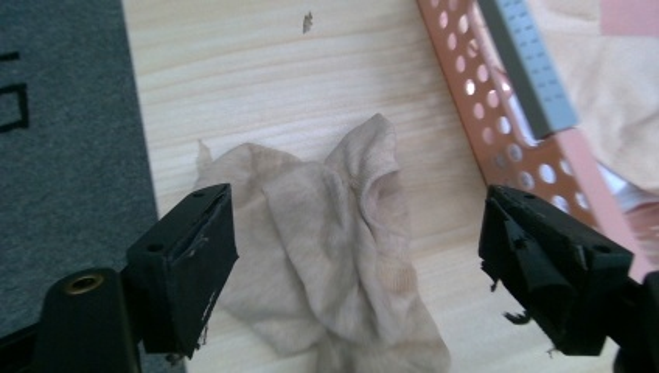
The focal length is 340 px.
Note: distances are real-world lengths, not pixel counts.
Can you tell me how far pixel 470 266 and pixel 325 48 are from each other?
160 mm

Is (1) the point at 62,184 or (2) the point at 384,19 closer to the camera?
(2) the point at 384,19

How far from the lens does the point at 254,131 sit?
0.202 m

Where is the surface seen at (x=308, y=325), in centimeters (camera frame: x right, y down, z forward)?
(-1.2, 7.6, 18.4)

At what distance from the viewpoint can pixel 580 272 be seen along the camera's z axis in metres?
0.065

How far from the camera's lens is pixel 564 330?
0.218ft

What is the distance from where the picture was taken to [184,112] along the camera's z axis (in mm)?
201

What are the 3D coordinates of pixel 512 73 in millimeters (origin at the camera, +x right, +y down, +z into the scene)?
(74, -46, 136)

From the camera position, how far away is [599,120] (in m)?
0.201

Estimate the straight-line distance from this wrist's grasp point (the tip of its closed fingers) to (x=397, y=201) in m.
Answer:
0.091

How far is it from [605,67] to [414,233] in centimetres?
15.7

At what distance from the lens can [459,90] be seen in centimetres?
20.2

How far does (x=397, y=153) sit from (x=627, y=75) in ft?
0.480

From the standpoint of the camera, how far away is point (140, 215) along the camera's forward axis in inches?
31.25

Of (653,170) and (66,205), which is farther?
(66,205)

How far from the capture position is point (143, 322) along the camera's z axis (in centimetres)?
6.6

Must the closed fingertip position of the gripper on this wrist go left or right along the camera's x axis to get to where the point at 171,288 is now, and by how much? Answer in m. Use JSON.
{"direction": "left", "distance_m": 0.040}

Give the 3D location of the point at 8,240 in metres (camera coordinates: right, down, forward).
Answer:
(-0.736, 0.122, 0.768)

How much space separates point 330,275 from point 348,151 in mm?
72

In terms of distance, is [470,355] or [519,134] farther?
[470,355]

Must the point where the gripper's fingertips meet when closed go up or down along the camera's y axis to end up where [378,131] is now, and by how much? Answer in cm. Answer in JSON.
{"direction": "up", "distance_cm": 4.0}

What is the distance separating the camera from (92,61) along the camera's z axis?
2.833 feet

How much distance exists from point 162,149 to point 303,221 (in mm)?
93

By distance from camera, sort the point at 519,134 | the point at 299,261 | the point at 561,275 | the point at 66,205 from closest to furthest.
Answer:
the point at 561,275
the point at 519,134
the point at 299,261
the point at 66,205

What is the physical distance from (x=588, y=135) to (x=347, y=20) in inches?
6.50

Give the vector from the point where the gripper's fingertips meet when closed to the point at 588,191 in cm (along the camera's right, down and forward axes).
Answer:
(8.3, -0.6, 0.6)

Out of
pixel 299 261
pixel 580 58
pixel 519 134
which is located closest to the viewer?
pixel 519 134
